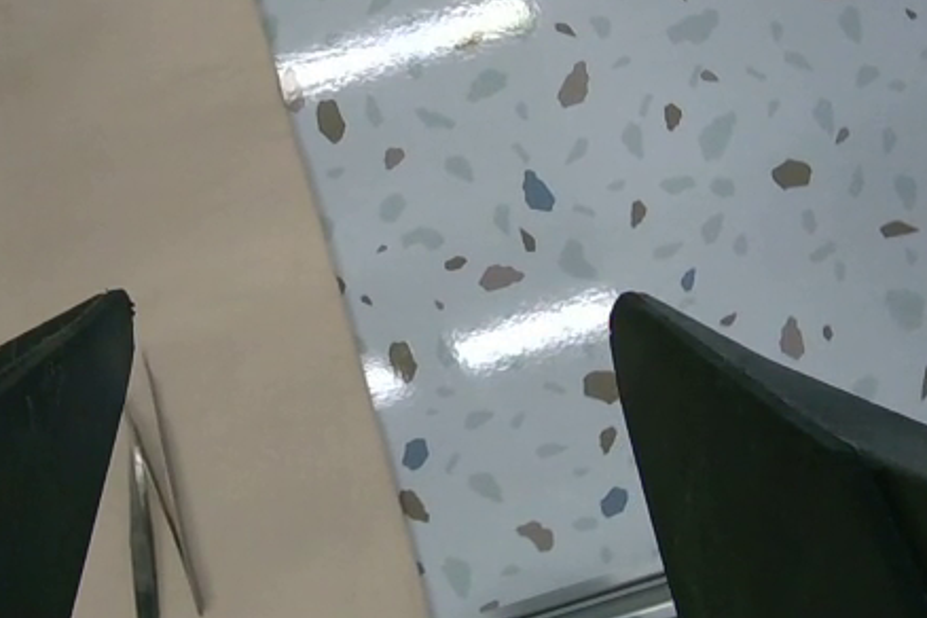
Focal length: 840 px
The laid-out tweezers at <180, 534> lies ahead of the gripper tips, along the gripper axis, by 0.054 m.
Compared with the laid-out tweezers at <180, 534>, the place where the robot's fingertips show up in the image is higher.
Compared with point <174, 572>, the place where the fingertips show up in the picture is higher.
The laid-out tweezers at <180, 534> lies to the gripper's left.
